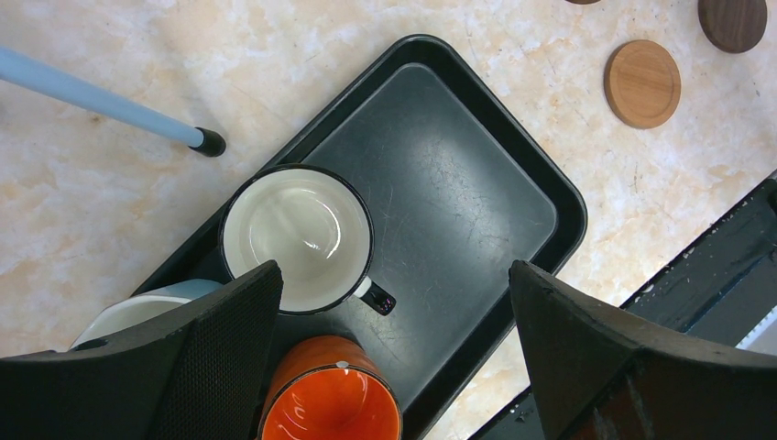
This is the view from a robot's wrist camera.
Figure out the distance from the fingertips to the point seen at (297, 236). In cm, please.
11.1

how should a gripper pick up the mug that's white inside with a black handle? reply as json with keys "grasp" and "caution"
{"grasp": "close the fingers on the handle, or pinch one side of the rim", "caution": "keep it upright and avoid knocking the cups next to it"}

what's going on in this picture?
a gripper is looking down at a dark tray holding a few mugs on a marbled surface, with some round wooden discs and a light-coloured rod nearby.

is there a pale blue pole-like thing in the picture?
yes, there's a pale blue rod with a black tip.

